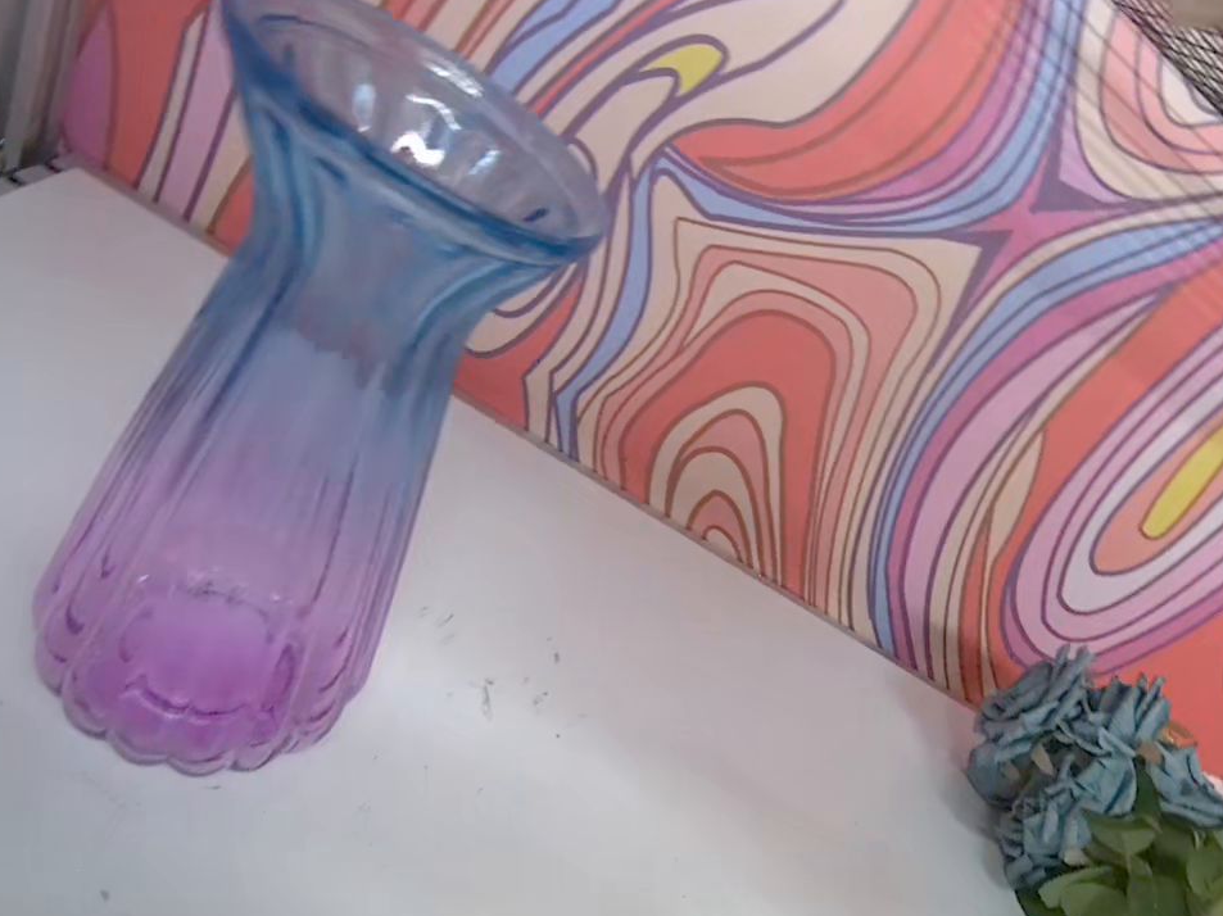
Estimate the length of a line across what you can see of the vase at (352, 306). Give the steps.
Actual span ≈ 22.9 cm
Opposite edges: (212, 770), (433, 43)
Apparent span = sqrt((433 - 212)^2 + (770 - 43)^2) = 760 px
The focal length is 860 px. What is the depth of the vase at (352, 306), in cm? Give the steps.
Depth = focal length * actual span / apparent span = 860 * 22.9 / 760 = 25.9 cm
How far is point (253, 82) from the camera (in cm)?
18.3
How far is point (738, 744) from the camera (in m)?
0.479
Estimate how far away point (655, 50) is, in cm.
48.8
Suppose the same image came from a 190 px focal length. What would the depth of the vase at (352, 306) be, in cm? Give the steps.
Depth = focal length * actual span / apparent span = 190 * 22.9 / 760 = 5.7 cm
